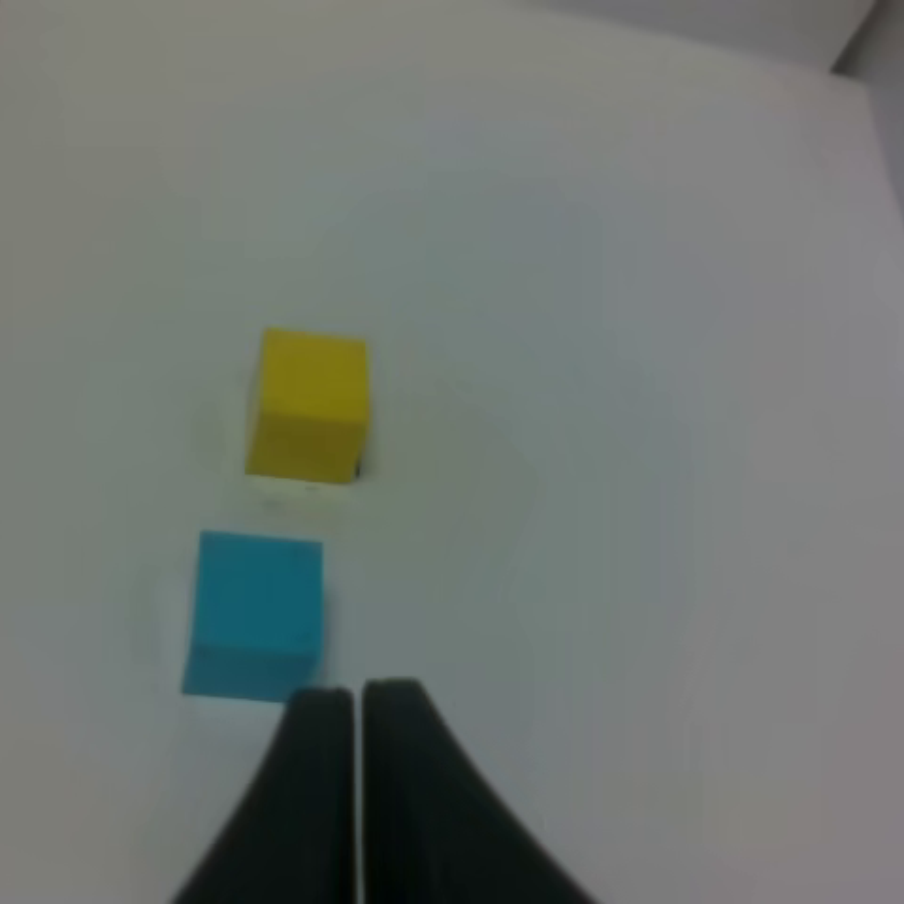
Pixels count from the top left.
Q1. As pictured, is the blue cube at <258, 611> to the left or the right of the gripper fingers?
A1. Left

Q2. Given the fingertips' 500 millimetres straight-line range, does the yellow cube at <309, 403> lie in range?
A2. Yes

Q3. Up or down in the image: which way must the yellow cube at <309, 403> move to reach the blue cube at <258, 611>?
A3. Down

